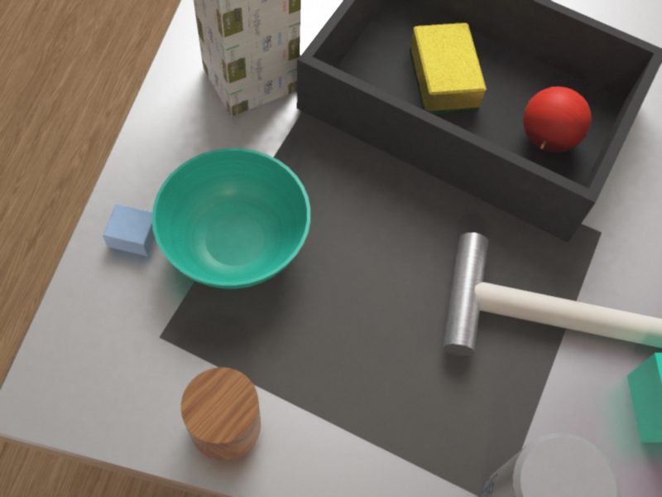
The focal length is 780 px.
The Euclidean distance from point [537, 310] to the hammer seen at [528, 306] measures 0.008 m.
The Euclidean distance from the bowl seen at [231, 217] to the block seen at [129, 229] measures 0.094 m.
The Euclidean distance from point [539, 427] to the cylinder seen at [222, 413] measures 0.269 m.
The Euclidean distance from point [258, 303] to point [256, 230] measures 0.072 m.
The Euclidean distance from point [510, 300] to point [572, 28] measures 0.296 m.
The hammer seen at [528, 306] is at a depth of 0.686 m.
The block seen at [129, 229] has a depth from the camera of 0.702 m.
